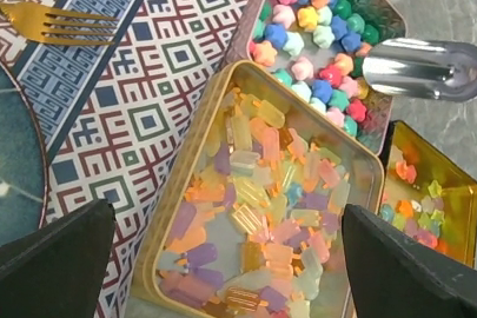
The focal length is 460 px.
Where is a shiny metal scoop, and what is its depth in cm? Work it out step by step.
Position in the image: (452, 72)
Endpoints: (441, 99), (447, 41)
Size in pixels = sqrt((447 - 441)^2 + (99 - 41)^2) = 58 px
Physical size ≈ 5.4 cm
Distance = focal length * physical size / size in pixels = 460 * 5.4 / 58 = 42.8 cm
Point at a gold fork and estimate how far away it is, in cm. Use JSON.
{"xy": [44, 25], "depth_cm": 30.7}
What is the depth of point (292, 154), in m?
0.41
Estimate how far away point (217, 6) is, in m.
0.39
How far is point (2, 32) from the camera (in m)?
0.29
